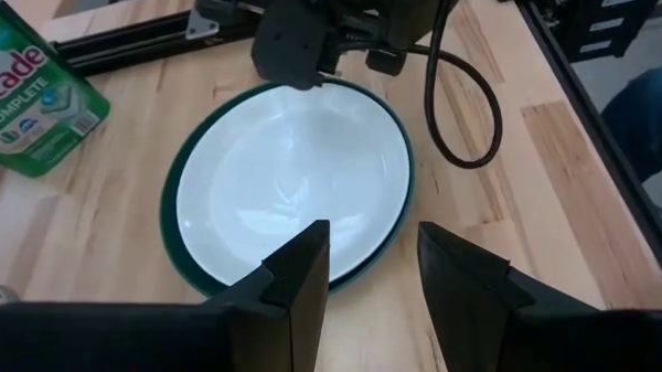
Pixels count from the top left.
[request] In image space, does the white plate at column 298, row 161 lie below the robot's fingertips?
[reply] No.
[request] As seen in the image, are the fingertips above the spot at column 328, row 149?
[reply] No.
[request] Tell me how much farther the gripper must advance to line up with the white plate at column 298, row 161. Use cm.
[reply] The gripper's remaining advance to be level with the white plate at column 298, row 161 is 26.5 cm.
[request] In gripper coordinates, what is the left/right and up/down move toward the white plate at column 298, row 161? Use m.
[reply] The in-plane displacement from the gripper axis to the white plate at column 298, row 161 amounts to 0.058 m to the left and 0.059 m down.
